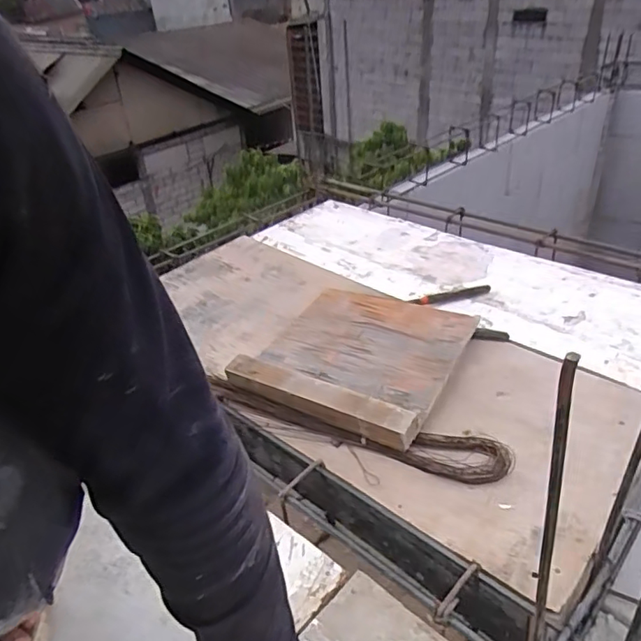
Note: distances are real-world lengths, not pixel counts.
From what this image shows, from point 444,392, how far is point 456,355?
5.5cm

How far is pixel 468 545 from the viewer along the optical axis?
562mm

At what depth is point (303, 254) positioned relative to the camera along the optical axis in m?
1.153

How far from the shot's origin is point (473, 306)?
0.930 metres

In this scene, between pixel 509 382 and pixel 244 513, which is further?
pixel 509 382

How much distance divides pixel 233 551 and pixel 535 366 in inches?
22.57

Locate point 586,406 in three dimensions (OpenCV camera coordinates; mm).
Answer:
(346, 112, 717)

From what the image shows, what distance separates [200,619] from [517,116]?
6.689 ft

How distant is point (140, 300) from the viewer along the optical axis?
0.274 metres

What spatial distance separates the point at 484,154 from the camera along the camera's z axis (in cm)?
194.4

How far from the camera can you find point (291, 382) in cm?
73.8

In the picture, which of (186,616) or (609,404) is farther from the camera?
(609,404)

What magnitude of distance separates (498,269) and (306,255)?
0.383 meters

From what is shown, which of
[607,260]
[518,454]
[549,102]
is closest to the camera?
[518,454]

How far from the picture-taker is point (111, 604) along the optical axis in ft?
1.853

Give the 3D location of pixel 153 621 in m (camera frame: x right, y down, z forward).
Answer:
(-0.159, 0.287, 0.545)

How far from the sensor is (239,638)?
377mm

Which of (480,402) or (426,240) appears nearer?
(480,402)

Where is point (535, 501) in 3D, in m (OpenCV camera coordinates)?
(0.231, 0.195, 0.597)

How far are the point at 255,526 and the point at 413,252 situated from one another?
83.8cm

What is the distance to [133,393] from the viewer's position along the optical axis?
0.279m

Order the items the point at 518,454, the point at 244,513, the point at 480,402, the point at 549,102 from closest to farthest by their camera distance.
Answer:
1. the point at 244,513
2. the point at 518,454
3. the point at 480,402
4. the point at 549,102

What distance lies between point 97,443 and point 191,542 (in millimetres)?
100
